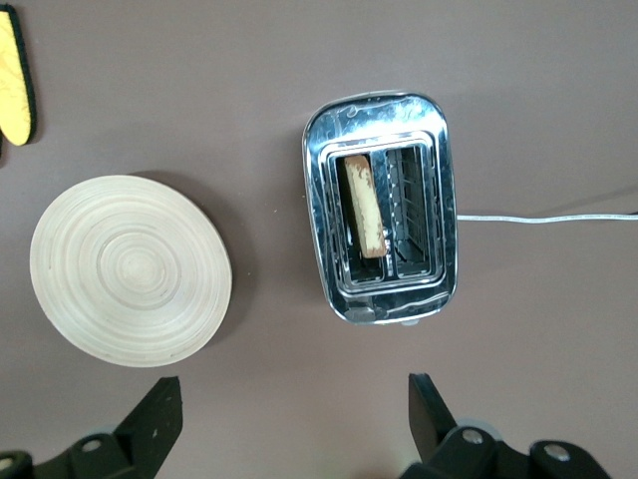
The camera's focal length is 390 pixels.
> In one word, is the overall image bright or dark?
Bright
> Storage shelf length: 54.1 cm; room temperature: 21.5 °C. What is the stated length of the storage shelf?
The stated length of the storage shelf is 54.1 cm.
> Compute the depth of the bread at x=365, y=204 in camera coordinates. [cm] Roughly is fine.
approximately 37 centimeters
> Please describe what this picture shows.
An overhead view shows a shiny toaster with a slice of bread in one slot, a pale round plate-like disc, part of a yellow object with a dark edge, and two black gripper fingers on a plain surface.
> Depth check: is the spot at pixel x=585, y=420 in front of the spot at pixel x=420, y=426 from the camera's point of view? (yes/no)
no
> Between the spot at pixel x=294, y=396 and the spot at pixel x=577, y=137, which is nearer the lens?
the spot at pixel x=577, y=137
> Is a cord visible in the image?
Yes, it is.
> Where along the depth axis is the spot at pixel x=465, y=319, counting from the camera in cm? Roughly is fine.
approximately 63 centimeters
